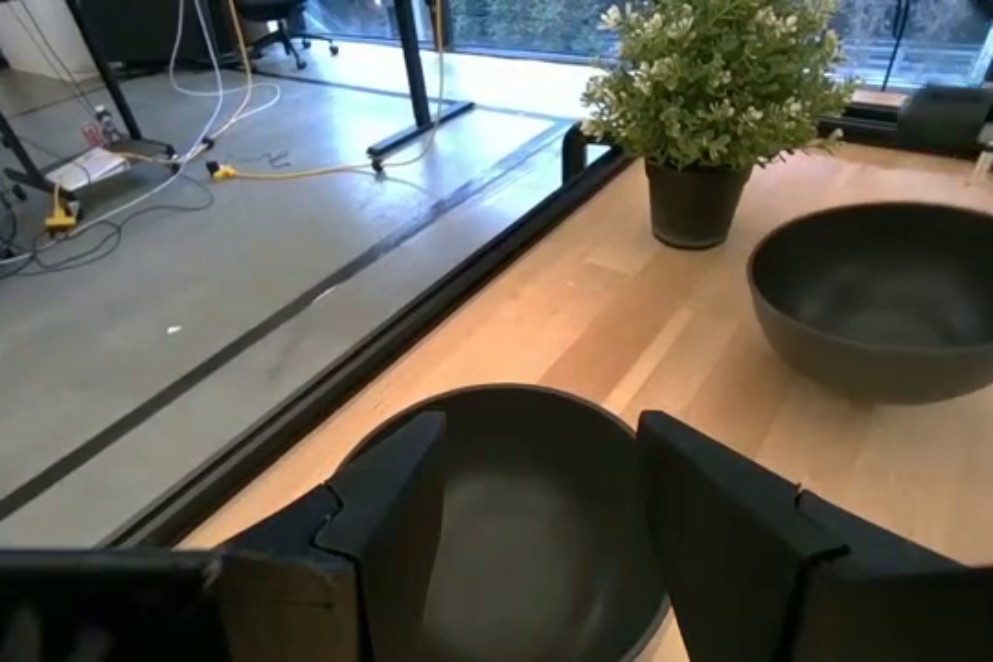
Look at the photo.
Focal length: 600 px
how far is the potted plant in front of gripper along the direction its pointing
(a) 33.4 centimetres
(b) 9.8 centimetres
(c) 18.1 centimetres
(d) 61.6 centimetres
a
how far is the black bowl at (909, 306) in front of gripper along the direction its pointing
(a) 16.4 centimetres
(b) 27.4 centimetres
b
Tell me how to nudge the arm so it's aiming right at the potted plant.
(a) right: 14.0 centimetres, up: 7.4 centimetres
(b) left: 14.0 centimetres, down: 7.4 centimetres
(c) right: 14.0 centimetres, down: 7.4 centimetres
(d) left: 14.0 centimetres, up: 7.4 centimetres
a
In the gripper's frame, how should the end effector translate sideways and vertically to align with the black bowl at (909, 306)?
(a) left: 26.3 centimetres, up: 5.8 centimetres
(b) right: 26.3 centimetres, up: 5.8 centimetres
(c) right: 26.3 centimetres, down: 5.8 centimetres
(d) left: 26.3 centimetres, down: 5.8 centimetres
c
